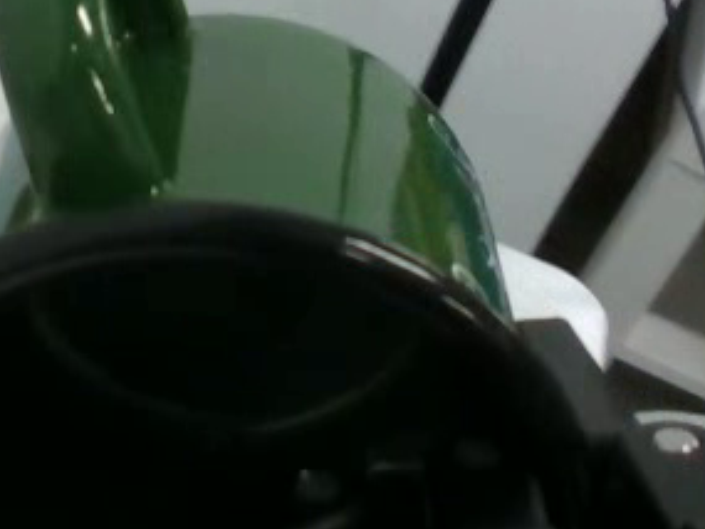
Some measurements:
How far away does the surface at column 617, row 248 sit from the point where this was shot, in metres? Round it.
~1.18 m.
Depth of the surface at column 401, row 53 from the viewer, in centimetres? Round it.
~112 cm.
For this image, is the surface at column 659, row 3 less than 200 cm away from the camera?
Yep.
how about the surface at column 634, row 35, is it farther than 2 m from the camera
Nope.
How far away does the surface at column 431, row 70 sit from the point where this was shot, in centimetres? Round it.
~85 cm.
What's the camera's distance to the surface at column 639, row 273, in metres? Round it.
~1.18 m.
